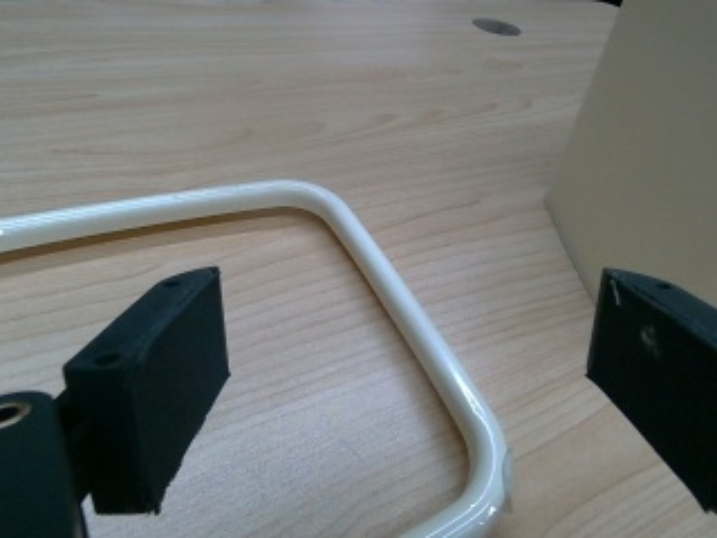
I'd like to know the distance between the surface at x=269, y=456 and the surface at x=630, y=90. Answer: Best guess: 187 mm.
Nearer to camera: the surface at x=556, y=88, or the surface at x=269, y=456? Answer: the surface at x=269, y=456
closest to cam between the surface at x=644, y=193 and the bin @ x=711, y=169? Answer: Should be the bin @ x=711, y=169.
